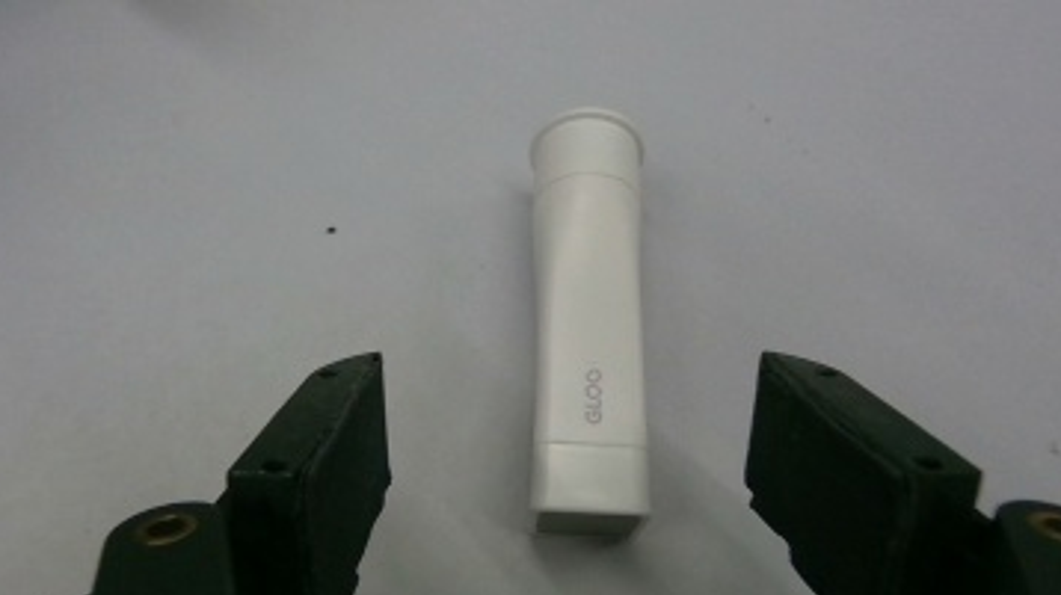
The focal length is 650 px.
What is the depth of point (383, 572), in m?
0.117
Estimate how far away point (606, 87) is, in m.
0.183
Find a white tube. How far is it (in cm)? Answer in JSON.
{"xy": [591, 489], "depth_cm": 10.6}
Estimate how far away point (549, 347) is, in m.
0.118
